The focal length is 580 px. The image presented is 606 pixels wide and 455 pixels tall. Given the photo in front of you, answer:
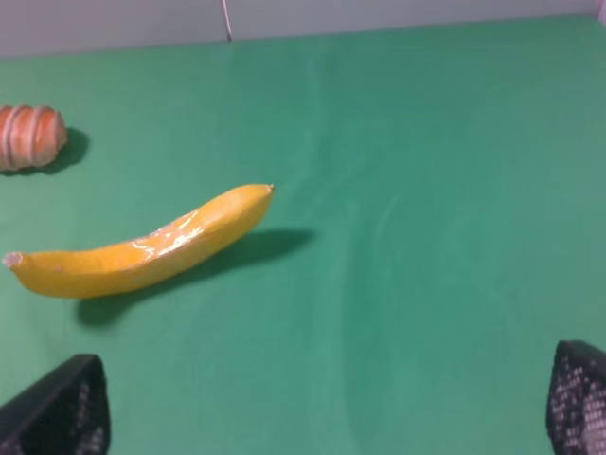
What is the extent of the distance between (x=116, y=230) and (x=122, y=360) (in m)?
0.12

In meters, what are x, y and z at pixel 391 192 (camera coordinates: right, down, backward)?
(0.074, -0.030, -0.487)

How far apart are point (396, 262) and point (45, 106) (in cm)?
34.4

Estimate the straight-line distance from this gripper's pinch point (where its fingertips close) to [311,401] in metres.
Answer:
0.26

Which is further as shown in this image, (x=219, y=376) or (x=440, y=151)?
(x=440, y=151)

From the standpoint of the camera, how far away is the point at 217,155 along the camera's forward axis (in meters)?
0.53

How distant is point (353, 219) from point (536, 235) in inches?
5.55

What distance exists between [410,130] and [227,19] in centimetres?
24.2

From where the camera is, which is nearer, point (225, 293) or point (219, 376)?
point (219, 376)

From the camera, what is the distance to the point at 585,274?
423 millimetres

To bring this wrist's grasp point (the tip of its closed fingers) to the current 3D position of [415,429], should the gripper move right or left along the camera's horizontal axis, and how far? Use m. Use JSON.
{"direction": "right", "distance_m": 0.066}

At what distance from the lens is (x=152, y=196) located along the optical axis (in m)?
0.50

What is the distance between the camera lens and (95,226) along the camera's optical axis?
1.562ft

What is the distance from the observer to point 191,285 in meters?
0.43

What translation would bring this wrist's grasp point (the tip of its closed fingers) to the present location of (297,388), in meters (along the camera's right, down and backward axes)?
(-0.007, 0.074, -0.257)

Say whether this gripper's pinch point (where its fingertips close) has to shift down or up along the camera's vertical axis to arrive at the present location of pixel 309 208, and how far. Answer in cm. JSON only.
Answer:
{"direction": "up", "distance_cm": 4.7}

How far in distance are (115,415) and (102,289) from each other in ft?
0.29

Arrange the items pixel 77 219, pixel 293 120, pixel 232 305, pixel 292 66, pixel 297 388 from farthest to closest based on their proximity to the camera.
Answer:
1. pixel 292 66
2. pixel 293 120
3. pixel 77 219
4. pixel 232 305
5. pixel 297 388

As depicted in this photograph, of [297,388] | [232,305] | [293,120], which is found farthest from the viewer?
[293,120]

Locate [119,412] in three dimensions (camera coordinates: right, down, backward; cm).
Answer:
(-11.8, 11.8, -37.3)

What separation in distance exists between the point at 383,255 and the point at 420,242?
1.28 inches

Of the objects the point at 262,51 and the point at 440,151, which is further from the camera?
the point at 262,51

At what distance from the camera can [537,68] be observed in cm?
59.1

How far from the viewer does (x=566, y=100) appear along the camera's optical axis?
1.823 feet

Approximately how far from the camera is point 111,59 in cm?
63.2

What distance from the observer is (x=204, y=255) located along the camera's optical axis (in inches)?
16.96

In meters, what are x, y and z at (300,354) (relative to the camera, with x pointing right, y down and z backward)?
(-0.002, 0.086, -0.392)
